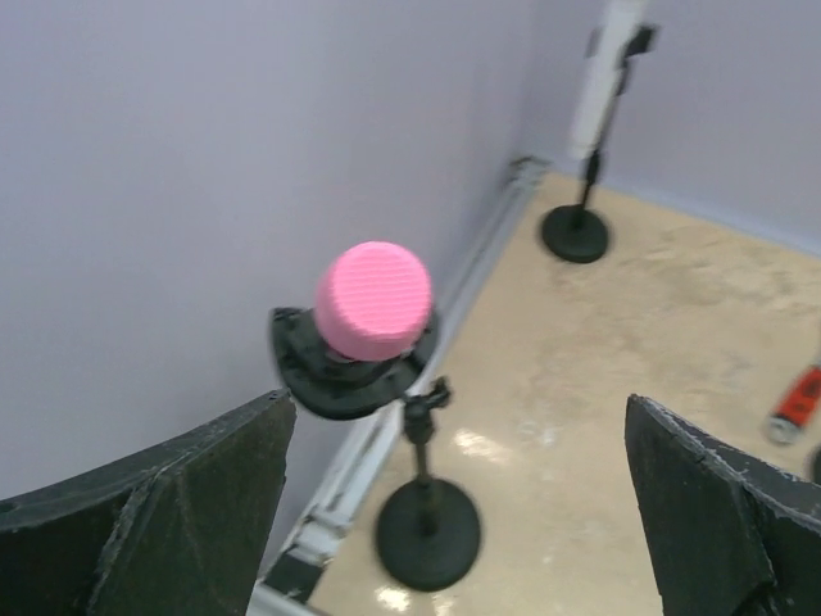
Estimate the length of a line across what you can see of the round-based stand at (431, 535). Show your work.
Real size ≈ 10.4 cm
Endpoints: (376, 535), (481, 535)
Apparent size = 481 - 376 = 105 px
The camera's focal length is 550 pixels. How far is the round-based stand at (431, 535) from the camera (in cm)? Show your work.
Depth = focal length · real size / apparent size = 550 · 10.4 / 105 = 54.5 cm
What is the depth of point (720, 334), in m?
0.741
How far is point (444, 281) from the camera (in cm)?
78.5
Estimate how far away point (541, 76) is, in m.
0.838
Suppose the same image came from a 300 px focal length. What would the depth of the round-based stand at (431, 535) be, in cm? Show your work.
Depth = focal length · real size / apparent size = 300 · 10.4 / 105 = 29.7 cm
